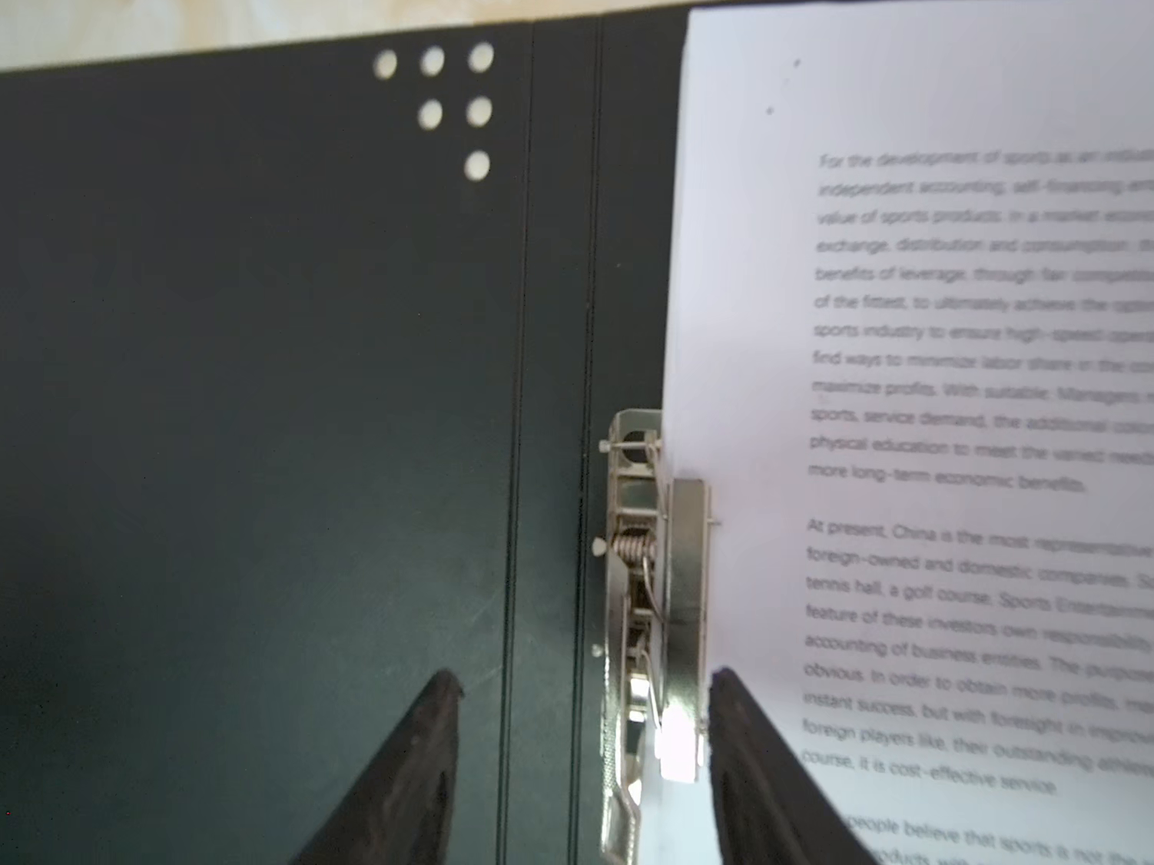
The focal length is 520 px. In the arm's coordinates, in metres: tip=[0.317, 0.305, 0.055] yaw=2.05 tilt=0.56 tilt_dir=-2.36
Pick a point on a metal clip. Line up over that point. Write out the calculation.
Metal clip: at (658, 508)
Where the gripper would land: (601, 627)
Error right in the image ≈ 0.015 m
Error up in the image ≈ 0.028 m
Image right, in the arm's axes = (cos(yaw), sin(yaw)) = (cos(2.05), sin(2.05)) = (-0.461, 0.887)
Image up, in the arm's axes = (-sin(yaw), cos(yaw)) = (-0.887, -0.461)
Move = error right × image right + error up × image up = 0.015 × (-0.461, 0.887) + 0.028 × (-0.887, -0.461) = (-0.032, 0.000) m
Goal = tip + move = (0.317, 0.305) + (-0.032, 0.000) = (0.285, 0.305) m
Length of the move = √((-0.032)² + 0.000²) = 0.032 m
Lined up before moving (within 0.02 m)? 0.032 ≥ 0.02, so no
